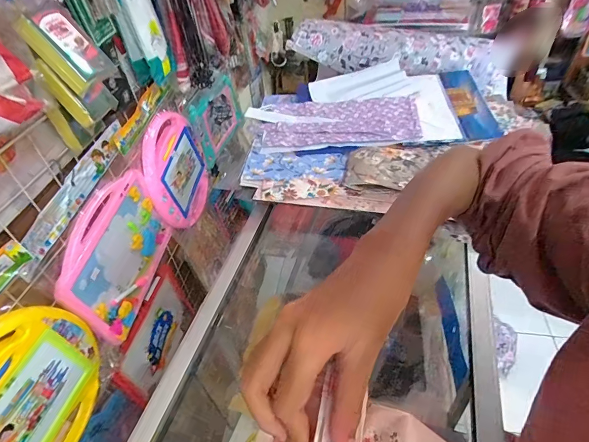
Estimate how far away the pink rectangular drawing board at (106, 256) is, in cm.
72.2
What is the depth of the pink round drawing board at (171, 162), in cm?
91.4
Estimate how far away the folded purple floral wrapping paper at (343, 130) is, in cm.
77.6
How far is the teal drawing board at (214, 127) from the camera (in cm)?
112.3
